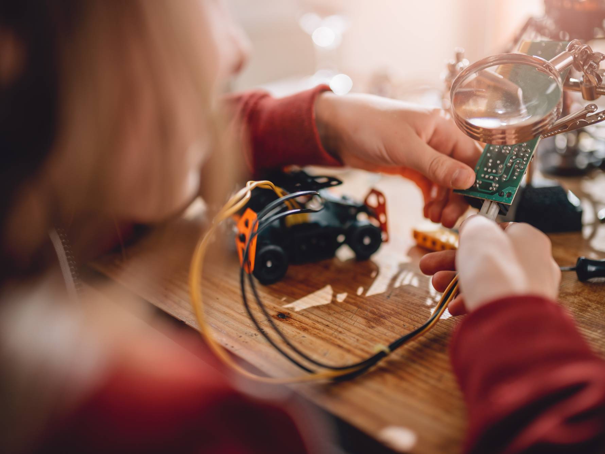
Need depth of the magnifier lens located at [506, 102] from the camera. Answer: Approx. 33.8 cm
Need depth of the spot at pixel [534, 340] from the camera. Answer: Approx. 25.5 cm
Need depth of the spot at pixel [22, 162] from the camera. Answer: Approx. 32.7 cm
